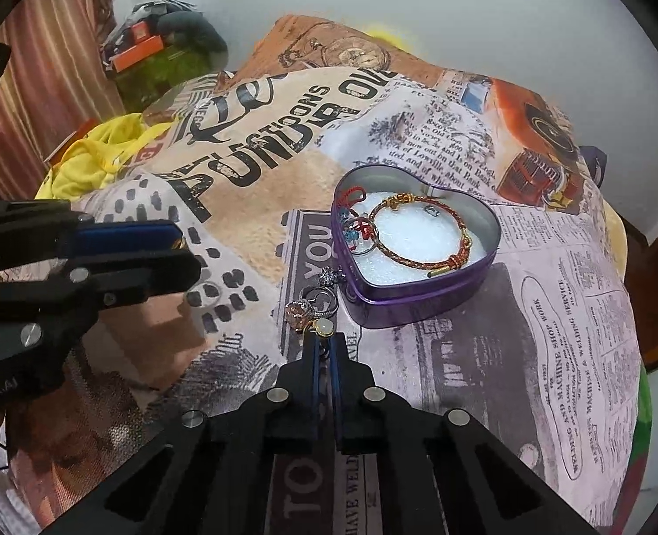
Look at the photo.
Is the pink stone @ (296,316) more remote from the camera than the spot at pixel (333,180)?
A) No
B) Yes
A
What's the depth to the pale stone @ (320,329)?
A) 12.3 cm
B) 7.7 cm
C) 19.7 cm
A
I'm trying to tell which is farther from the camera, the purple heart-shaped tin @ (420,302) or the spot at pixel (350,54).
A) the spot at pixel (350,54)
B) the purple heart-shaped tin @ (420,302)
A
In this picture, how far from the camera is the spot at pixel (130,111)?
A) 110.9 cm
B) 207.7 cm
A
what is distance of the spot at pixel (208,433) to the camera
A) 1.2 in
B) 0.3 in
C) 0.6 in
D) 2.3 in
D
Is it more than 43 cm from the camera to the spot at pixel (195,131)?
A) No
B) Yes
A
